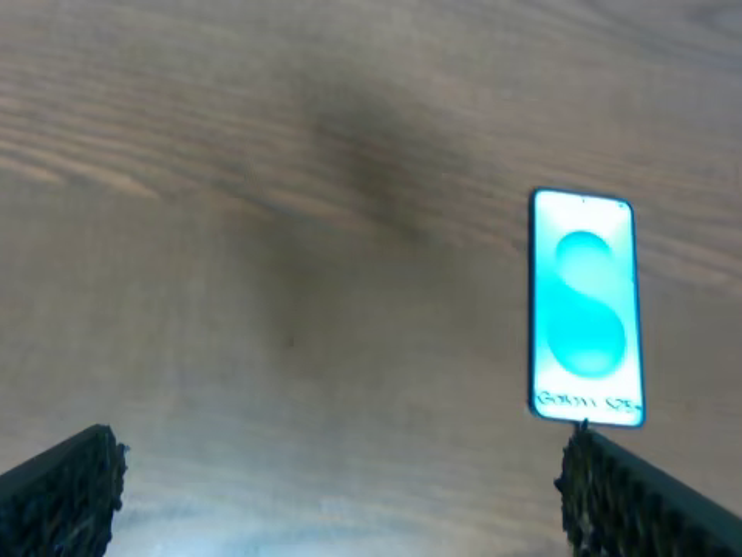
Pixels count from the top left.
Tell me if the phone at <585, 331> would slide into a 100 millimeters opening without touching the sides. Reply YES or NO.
YES.
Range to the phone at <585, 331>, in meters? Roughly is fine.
0.33 meters or so.
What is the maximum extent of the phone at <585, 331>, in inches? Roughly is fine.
It's 6 inches long.
